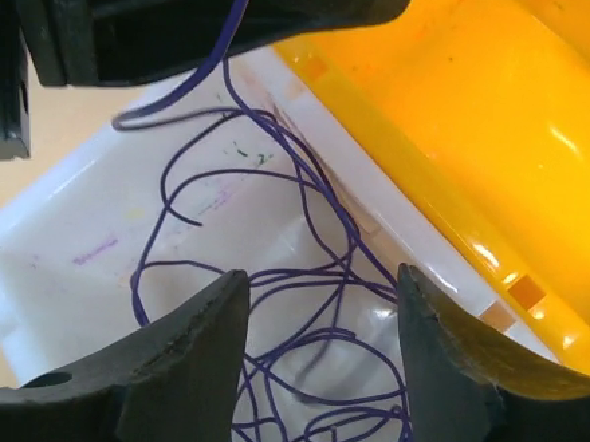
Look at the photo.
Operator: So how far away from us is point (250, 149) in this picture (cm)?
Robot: It's 22.4 cm away.
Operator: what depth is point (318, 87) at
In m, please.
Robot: Close to 0.156 m.
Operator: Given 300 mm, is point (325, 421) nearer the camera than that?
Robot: yep
